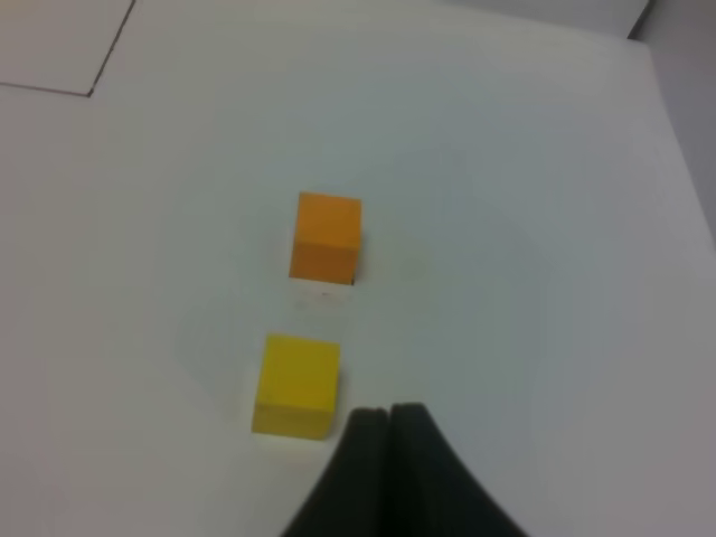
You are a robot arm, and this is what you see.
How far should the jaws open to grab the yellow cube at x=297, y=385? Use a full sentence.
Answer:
Side to side, the width of the yellow cube at x=297, y=385 is about 4.2 cm.
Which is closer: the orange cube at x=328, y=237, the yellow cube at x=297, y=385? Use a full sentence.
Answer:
Measured from the camera, the closer of the orange cube at x=328, y=237 and the yellow cube at x=297, y=385 is the yellow cube.
